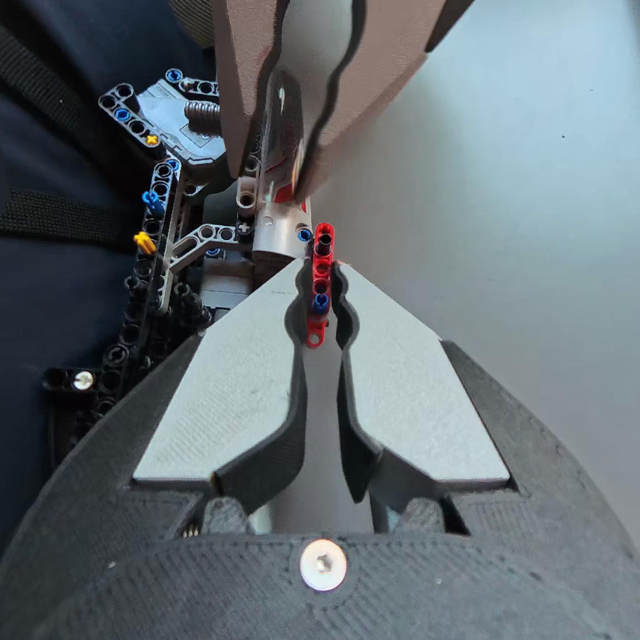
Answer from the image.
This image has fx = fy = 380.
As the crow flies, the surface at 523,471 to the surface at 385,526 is 104 mm.
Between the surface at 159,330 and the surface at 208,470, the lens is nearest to the surface at 208,470.
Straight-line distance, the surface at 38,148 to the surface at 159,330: 82 mm.
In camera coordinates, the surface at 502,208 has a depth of 176 mm.
